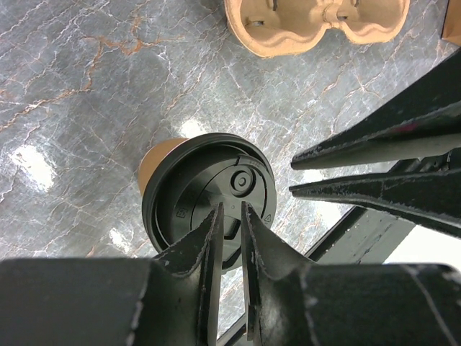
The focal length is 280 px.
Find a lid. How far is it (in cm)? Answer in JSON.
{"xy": [215, 169], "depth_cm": 15.1}
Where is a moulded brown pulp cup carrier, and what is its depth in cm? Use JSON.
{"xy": [276, 23], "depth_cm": 26.6}
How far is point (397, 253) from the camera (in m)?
0.470
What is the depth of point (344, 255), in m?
0.402
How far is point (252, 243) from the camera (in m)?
0.094
